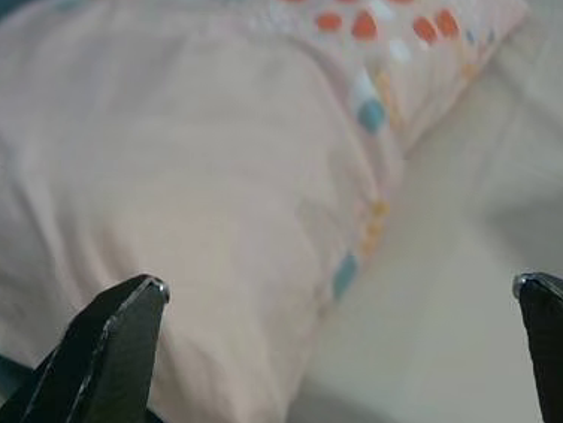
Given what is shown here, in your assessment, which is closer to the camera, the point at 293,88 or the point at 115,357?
the point at 115,357

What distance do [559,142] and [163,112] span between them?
1.174ft

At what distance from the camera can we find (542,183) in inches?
20.02

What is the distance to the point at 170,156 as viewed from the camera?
1.276ft

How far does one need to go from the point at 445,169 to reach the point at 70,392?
19.34 inches

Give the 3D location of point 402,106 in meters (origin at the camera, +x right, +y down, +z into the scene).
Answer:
(0.098, -0.084, 0.489)

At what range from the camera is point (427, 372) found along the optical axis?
38.8 cm

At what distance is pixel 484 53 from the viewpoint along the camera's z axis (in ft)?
2.03

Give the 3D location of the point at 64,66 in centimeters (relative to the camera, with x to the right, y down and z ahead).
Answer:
(-16.0, -10.8, 45.9)

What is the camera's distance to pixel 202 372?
0.34 m

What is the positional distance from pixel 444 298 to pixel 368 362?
77mm

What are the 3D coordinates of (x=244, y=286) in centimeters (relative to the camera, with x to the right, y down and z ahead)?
(-2.1, 4.4, 35.4)

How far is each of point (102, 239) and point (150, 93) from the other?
12.0cm

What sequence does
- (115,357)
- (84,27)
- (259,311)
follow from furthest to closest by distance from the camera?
(84,27) > (259,311) > (115,357)

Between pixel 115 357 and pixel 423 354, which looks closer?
pixel 115 357

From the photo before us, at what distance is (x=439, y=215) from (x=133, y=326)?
42.3cm

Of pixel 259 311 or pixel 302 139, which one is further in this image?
pixel 302 139

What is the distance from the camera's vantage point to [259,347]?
0.34 metres

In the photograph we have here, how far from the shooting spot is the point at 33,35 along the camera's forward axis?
0.49 m

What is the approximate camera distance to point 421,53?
52.1cm

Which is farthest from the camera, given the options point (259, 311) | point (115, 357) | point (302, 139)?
point (302, 139)

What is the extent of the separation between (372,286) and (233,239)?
0.13 metres

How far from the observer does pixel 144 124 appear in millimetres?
407
